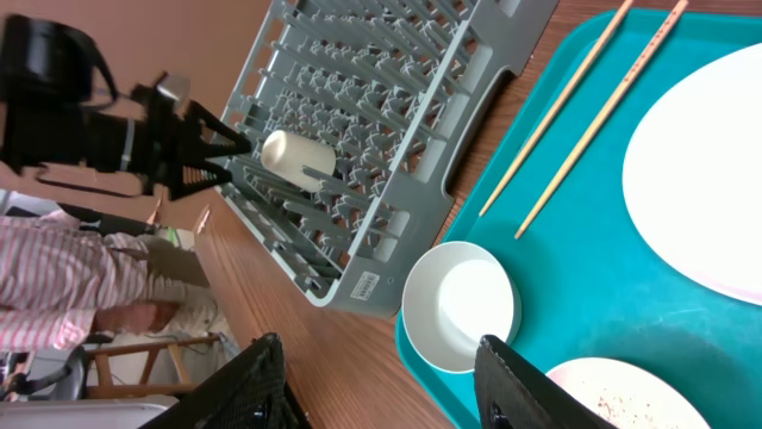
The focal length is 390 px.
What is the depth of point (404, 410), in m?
0.420
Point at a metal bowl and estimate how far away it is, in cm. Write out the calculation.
Position in the image: (460, 303)
Endpoints: (410, 340), (504, 269)
Size in the image = √((504 - 410)² + (340 - 269)²) = 118 px
Physical size ≈ 11.6 cm
Distance from the camera = focal length × physical size / size in the image = 390 × 11.6 / 118 = 38.3 cm
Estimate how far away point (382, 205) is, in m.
0.392
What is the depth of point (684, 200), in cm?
29.3
